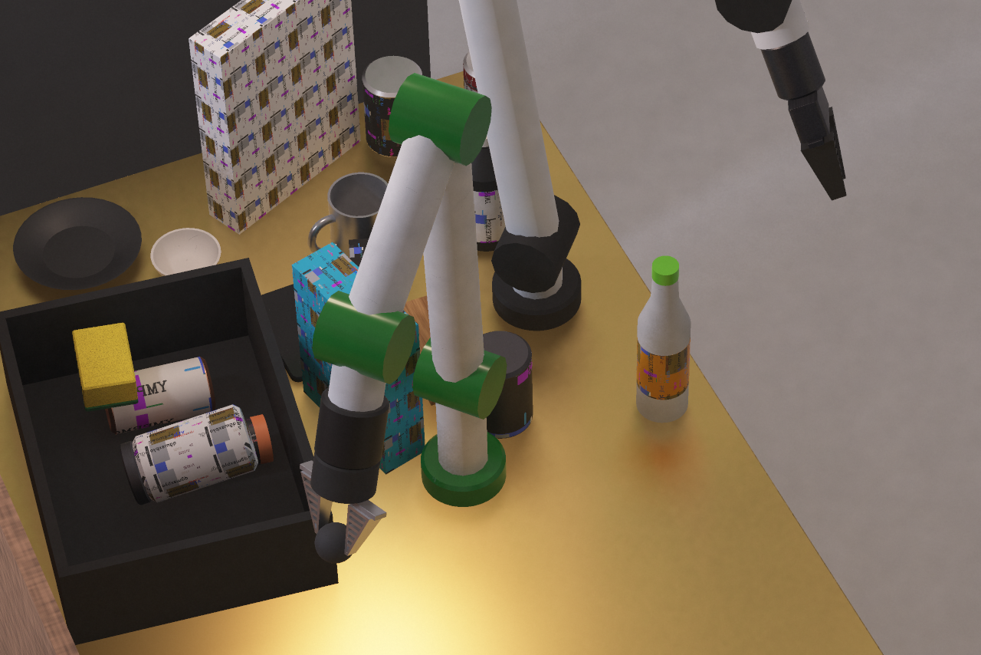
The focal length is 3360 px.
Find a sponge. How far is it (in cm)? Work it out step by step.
Pixel: (105, 366)
Opposite edges: (78, 371), (131, 362)
Size in pixels = sqrt((131 - 78)**2 + (371 - 362)**2) = 54 px
Physical size ~ 6.1 cm
Depth = focal length * physical size / size in pixels = 3360 * 6.1 / 54 = 379.6 cm
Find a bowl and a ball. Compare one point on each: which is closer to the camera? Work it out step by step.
Bowl: pixel (185, 251), depth ~ 405.8 cm
Ball: pixel (332, 543), depth ~ 347.0 cm
Depths: 347.0 < 405.8
Closer: ball
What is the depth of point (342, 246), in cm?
402.4
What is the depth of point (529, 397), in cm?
382.9
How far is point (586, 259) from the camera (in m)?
4.043
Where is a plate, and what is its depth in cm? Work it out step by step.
Pixel: (77, 243)
Opposite edges: (14, 243), (140, 243)
Size in pixels = 140 - 14 = 126 px
Physical size ~ 15.3 cm
Depth = focal length * physical size / size in pixels = 3360 * 15.3 / 126 = 408.0 cm
